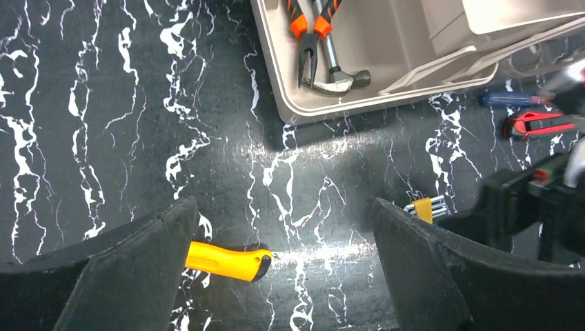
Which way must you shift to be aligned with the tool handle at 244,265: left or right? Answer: left
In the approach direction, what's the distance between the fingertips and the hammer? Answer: 22.3 centimetres
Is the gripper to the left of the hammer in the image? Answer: yes
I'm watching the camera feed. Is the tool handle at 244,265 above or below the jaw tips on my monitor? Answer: below
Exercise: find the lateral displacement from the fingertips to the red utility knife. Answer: right by 32.5 centimetres
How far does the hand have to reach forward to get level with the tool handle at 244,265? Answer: 3.9 centimetres
